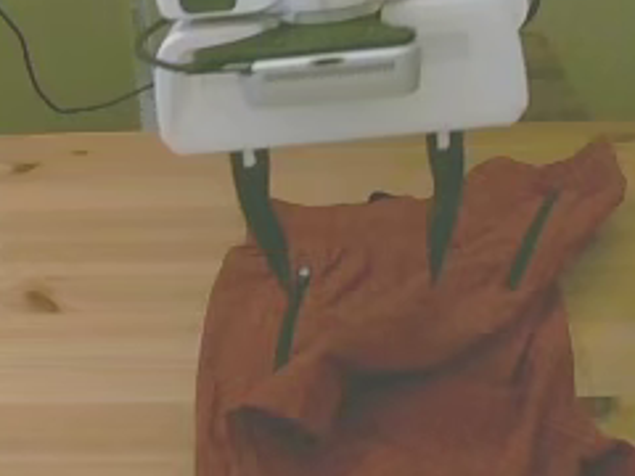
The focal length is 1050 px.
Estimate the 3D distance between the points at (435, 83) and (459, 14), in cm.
3.8
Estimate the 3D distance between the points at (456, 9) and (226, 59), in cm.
12.3
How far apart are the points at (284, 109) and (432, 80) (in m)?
0.08
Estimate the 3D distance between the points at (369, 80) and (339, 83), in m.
0.01
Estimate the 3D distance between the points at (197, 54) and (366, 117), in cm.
9.7
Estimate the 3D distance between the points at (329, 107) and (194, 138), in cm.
7.7
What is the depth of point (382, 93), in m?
0.56
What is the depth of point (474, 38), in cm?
54.1
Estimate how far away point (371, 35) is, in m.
0.55
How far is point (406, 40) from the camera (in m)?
0.55
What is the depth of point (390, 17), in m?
0.54
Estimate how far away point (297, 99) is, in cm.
56.3
